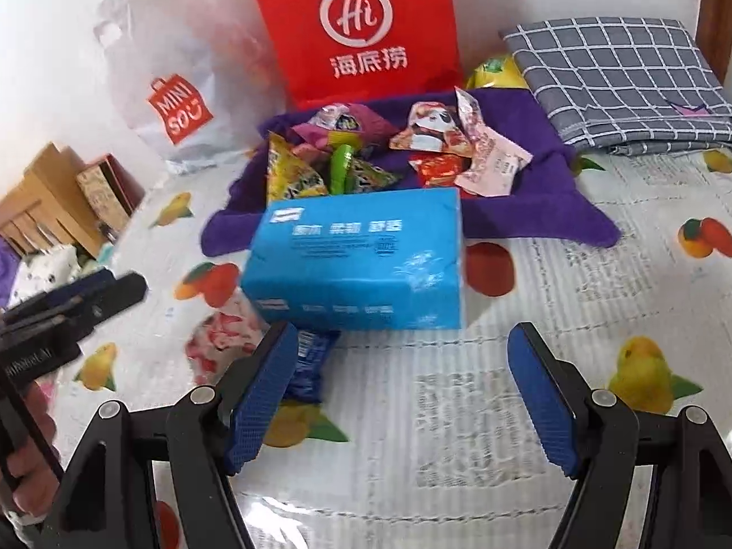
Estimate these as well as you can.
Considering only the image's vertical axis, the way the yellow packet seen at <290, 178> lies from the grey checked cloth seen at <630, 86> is down.
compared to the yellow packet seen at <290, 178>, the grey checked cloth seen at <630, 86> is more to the right in this shot.
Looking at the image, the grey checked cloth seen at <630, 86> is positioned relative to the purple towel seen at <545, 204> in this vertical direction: up.
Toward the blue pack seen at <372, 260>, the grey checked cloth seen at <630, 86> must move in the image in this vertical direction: down.
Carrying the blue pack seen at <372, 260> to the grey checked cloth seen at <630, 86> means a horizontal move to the right in the frame.
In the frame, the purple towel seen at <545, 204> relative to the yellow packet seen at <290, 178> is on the right.
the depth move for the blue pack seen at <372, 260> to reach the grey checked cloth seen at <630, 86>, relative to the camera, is farther
